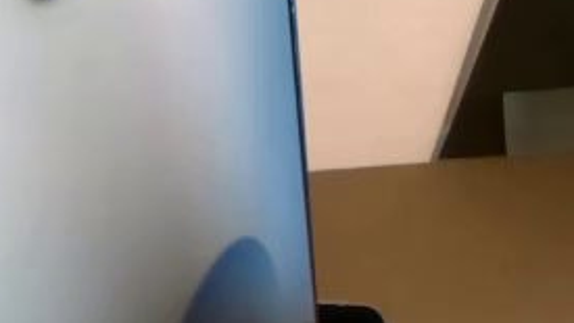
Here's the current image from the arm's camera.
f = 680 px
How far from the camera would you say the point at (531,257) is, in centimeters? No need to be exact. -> It's roughly 84 cm from the lens.
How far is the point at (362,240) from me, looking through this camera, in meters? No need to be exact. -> 0.88 m, roughly.
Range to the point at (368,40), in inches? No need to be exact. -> Approximately 21 in.
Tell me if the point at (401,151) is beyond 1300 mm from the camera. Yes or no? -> no
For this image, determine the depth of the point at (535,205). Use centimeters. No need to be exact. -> The camera is 85 cm from the point at (535,205).
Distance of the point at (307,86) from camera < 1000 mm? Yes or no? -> yes
